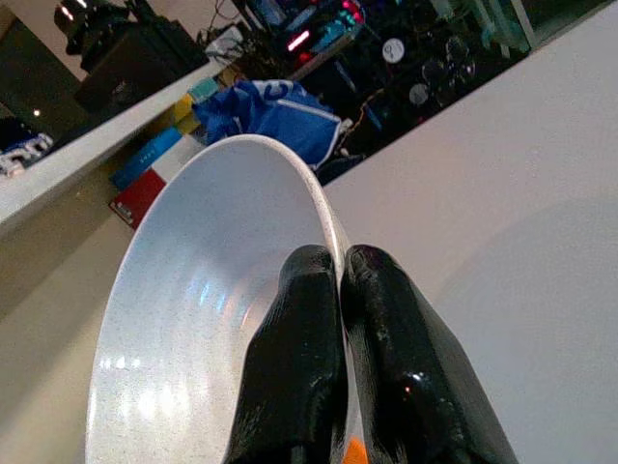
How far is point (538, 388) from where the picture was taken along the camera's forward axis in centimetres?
20.7

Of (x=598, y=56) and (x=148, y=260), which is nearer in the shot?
(x=148, y=260)

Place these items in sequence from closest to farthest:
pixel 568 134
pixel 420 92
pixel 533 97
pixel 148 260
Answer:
pixel 148 260
pixel 568 134
pixel 533 97
pixel 420 92

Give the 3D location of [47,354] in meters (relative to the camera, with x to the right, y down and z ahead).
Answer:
(-0.410, 0.198, 0.614)

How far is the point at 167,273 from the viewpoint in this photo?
0.200 m

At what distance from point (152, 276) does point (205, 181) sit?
60 mm

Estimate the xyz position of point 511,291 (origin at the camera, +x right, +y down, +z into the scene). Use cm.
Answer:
(13.5, 4.3, 26.3)

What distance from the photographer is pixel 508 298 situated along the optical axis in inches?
10.24

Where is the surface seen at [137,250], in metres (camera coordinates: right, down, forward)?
(-0.085, 0.012, 0.194)

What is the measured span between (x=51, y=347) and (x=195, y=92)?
578mm

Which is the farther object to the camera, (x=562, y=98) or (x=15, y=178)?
(x=15, y=178)

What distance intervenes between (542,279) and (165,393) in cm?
23.4

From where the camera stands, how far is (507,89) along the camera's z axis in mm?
484

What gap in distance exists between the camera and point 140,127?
0.769 m

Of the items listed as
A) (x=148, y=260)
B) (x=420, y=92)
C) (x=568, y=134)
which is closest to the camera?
(x=148, y=260)

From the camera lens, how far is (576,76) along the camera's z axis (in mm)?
402

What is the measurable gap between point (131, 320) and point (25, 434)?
521mm

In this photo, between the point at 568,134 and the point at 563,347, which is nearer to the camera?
the point at 563,347

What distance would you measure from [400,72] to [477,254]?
713mm

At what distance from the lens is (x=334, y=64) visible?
969 mm

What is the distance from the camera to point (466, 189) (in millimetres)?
383

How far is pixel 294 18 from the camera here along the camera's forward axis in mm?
1164

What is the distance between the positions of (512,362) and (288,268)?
0.199 metres
